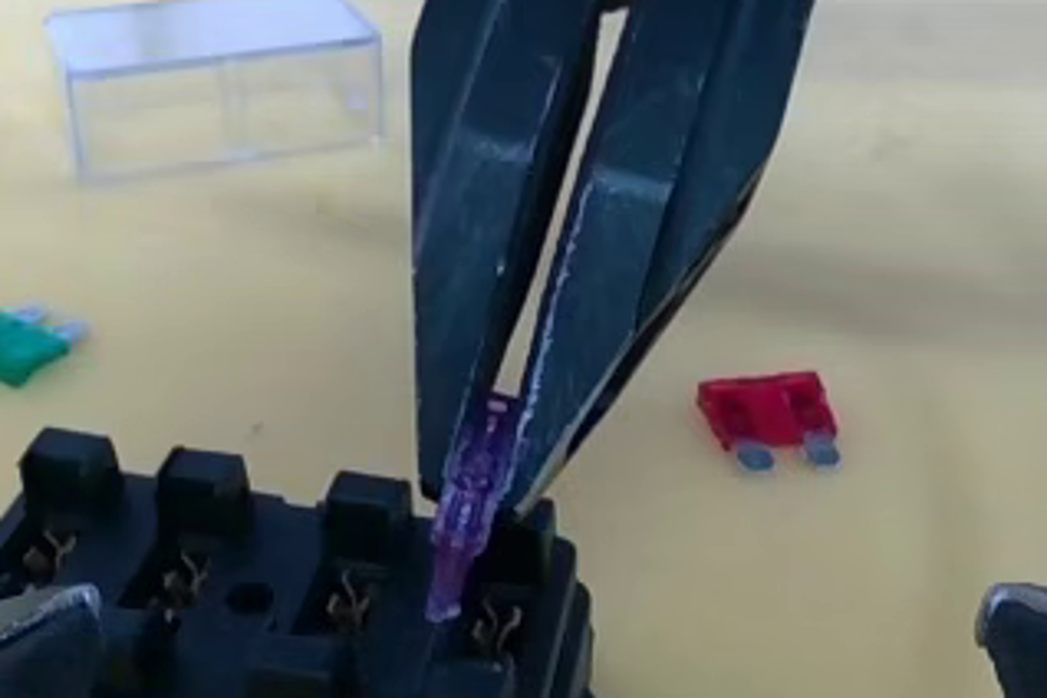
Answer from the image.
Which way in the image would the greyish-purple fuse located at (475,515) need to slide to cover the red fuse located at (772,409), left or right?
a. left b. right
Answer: b.
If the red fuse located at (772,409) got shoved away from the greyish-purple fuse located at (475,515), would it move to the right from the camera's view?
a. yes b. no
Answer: a.
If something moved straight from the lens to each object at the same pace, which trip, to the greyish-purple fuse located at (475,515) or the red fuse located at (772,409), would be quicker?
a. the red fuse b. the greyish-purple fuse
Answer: b.
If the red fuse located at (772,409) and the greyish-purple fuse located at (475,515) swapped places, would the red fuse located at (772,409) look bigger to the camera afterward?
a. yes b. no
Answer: a.
